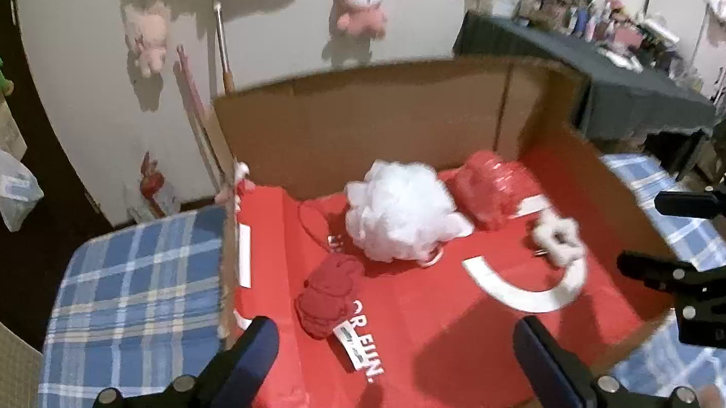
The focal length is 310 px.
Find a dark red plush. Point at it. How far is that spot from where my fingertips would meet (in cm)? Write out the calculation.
Where the fingertips would meet: pixel (394, 314), depth ≈ 13.1 cm
Dark red plush: pixel (329, 297), depth ≈ 22.0 cm
Forward = object depth − fingertip depth = 22.0 − 13.1 = 8.9 cm
Right of the fingertips ≈ -4.7 cm
Down from the fingertips ≈ 1.2 cm
Distance = √(forward² + right² + down²) = √(8.9² + (-4.7)² + 1.2²) = 10.1 cm
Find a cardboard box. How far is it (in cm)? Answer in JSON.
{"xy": [374, 119], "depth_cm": 27.5}
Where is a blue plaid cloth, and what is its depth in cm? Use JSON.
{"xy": [140, 267], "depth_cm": 26.3}
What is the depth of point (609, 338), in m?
0.22
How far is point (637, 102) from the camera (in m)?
0.66
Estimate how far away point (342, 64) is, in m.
1.05
